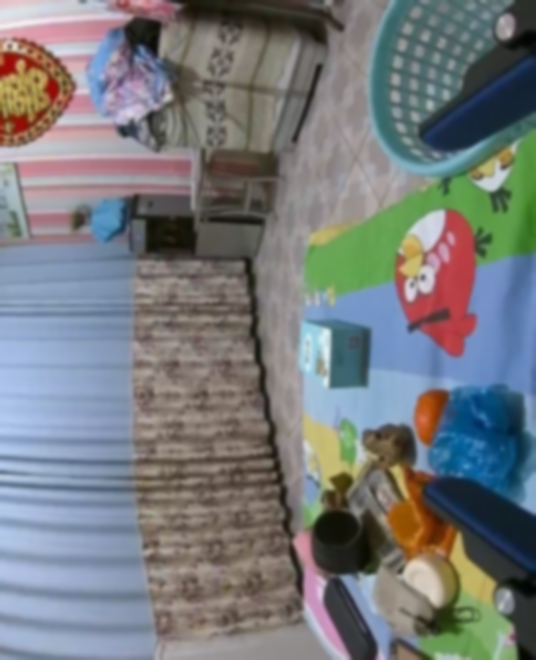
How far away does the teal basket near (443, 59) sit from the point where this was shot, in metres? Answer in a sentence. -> The distance from the camera to the teal basket near (443, 59) is 0.36 metres.
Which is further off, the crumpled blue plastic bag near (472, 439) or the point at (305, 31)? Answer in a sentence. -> In terms of distance to the camera, between the crumpled blue plastic bag near (472, 439) and the point at (305, 31) the larger belongs to the point at (305, 31).
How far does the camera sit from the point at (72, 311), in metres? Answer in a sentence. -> The photo places the point at (72, 311) at a depth of 2.78 metres.
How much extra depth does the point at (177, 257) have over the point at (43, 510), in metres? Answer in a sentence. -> The camera's distance to the point at (177, 257) is greater than its distance to the point at (43, 510) by 1.17 metres.
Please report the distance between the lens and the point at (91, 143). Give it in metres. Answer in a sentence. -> The photo places the point at (91, 143) at a depth of 2.40 metres.
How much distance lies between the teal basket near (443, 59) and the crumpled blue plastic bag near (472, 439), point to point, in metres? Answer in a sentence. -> The distance of the teal basket near (443, 59) from the crumpled blue plastic bag near (472, 439) is about 0.43 metres.
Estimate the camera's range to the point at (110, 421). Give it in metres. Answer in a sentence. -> Measured from the camera, the point at (110, 421) is 2.46 metres away.
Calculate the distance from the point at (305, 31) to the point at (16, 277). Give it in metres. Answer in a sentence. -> As the crow flies, the point at (305, 31) to the point at (16, 277) is 2.82 metres.
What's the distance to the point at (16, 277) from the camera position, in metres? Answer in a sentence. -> The depth of the point at (16, 277) is 2.83 metres.
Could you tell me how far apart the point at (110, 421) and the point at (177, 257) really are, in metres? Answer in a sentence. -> Taking depth into account, the point at (110, 421) and the point at (177, 257) are 1.43 metres apart.
